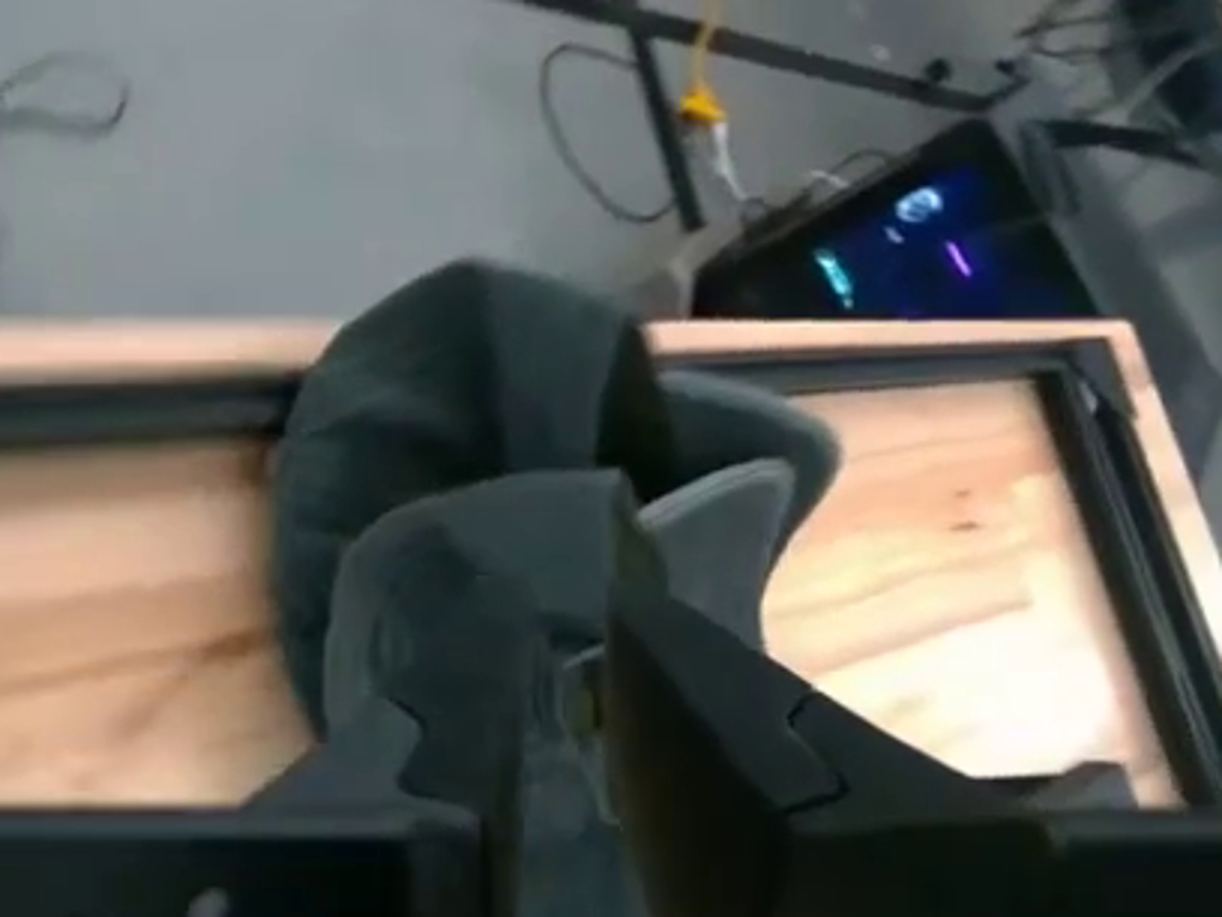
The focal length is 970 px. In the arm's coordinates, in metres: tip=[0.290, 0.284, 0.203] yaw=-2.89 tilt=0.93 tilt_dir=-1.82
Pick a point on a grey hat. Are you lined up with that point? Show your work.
Grey hat: at (462, 400)
Going straight down, the gripper lands at: (116, 783)
Gap right in the image ≈ 0.074 m
Gap up in the image ≈ 0.115 m
Image right, in the arm's axes = (cos(yaw), sin(yaw)) = (cos(-2.89), sin(-2.89)) = (-0.969, -0.249)
Image up, in the arm's axes = (-sin(yaw), cos(yaw)) = (0.249, -0.969)
Move = gap right × image right + gap up × image up = 0.074 × (-0.969, -0.249) + 0.115 × (0.249, -0.969) = (-0.043, -0.130) m
Goal = tip + move = (0.290, 0.284) + (-0.043, -0.130) = (0.247, 0.154) m
Distance to move = √((-0.043)² + (-0.130)²) = 0.137 m
Lined up (within 0.02 m)? 0.137 ≥ 0.02, so no
